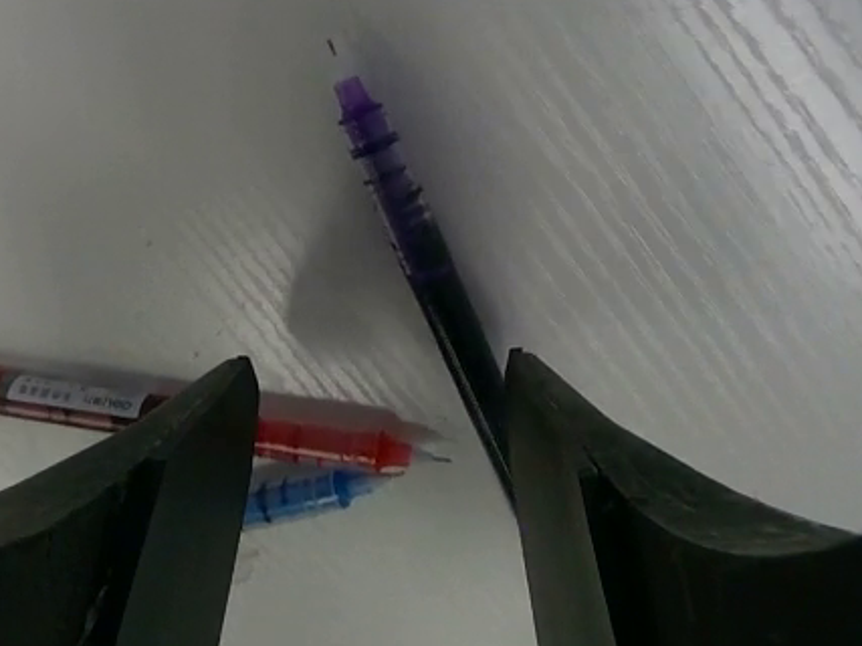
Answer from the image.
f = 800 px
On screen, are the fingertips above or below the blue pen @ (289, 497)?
above
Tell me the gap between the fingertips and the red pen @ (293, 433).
1.3 inches
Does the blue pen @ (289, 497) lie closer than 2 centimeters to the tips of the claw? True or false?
false
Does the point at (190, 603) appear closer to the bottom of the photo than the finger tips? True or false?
true
